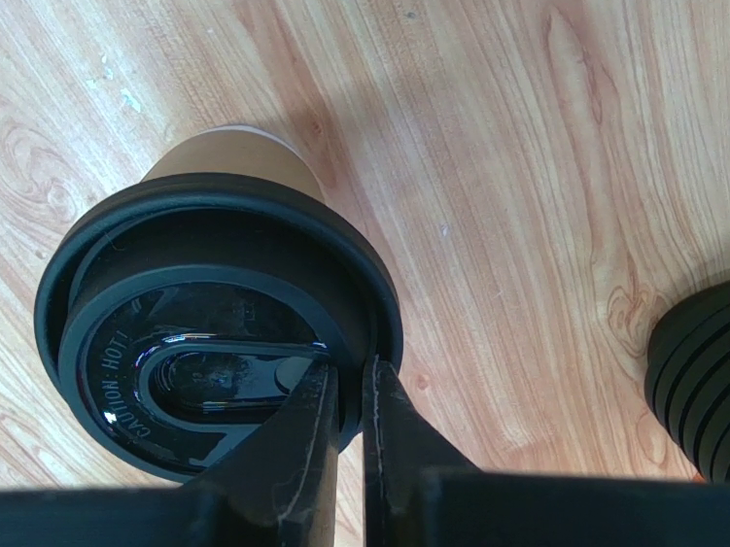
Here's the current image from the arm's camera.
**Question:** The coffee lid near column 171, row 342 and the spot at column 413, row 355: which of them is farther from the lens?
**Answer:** the spot at column 413, row 355

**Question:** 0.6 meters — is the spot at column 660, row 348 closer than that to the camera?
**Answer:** yes

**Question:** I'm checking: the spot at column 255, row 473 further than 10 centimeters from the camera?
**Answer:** no

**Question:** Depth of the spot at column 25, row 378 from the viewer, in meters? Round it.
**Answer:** 0.28 meters

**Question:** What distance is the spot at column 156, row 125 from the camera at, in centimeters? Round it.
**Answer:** 22 centimeters

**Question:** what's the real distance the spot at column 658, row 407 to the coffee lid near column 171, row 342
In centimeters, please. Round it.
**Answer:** 23 centimeters

